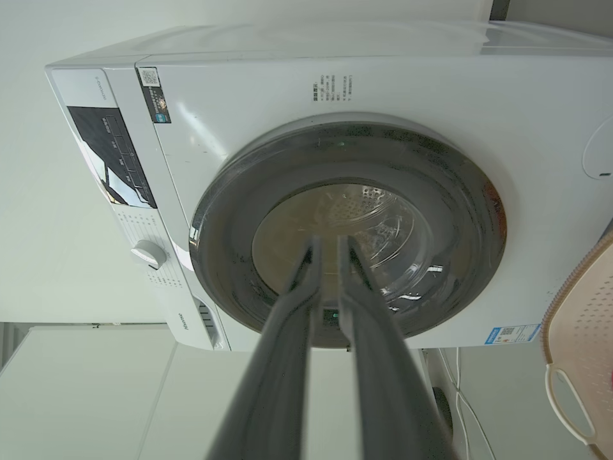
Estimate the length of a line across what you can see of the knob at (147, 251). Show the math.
Real size ~ 5.2 cm
Opposite edges: (137, 243), (162, 264)
Size in pixels = sqrt((162 - 137)**2 + (264 - 243)**2) = 33 px
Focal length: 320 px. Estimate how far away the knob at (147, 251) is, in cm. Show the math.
Distance = focal length * real size / size in pixels = 320 * 5.2 / 33 = 50.4 cm
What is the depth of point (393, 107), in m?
0.389
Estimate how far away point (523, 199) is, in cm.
47.8
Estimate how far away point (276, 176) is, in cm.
39.5
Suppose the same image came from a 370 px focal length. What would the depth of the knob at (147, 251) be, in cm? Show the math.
Distance = focal length * real size / size in pixels = 370 * 5.2 / 33 = 58.3 cm
